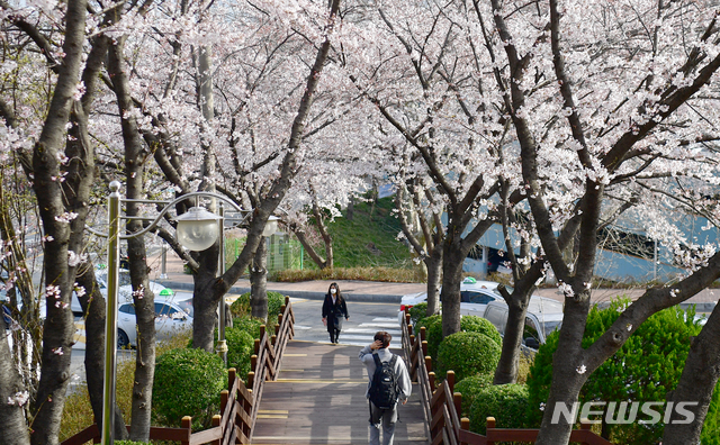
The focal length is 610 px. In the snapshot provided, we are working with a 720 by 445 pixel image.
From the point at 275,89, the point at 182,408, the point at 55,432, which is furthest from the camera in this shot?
the point at 275,89

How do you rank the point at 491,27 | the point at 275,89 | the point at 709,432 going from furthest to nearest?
the point at 275,89, the point at 491,27, the point at 709,432

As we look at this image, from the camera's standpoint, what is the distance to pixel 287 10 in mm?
9469

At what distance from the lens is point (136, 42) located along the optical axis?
10.1 meters

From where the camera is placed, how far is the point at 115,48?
274 inches

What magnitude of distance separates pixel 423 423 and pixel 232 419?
318 centimetres

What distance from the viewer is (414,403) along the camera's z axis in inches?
424

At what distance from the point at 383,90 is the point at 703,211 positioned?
6.34 meters

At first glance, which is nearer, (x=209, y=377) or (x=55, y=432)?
(x=55, y=432)

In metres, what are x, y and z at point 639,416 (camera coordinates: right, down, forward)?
(3.25, 2.26, 7.11)

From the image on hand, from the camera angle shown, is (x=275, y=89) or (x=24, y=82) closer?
(x=24, y=82)

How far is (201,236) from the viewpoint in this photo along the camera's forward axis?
20.9 ft

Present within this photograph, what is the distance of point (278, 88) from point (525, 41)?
27.7ft

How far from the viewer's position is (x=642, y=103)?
6.22m

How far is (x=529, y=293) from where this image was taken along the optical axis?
31.1 ft

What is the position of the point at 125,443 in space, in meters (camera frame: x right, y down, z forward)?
(-2.47, 2.33, 6.43)

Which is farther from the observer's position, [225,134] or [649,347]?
[225,134]

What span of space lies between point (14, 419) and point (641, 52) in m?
9.61

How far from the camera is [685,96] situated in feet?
17.7

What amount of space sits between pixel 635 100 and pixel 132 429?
6717 mm

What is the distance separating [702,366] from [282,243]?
26699 mm

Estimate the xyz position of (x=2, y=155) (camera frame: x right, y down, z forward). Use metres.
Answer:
(-3.04, -0.57, 5.19)

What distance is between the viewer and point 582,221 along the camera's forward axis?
5.75 metres
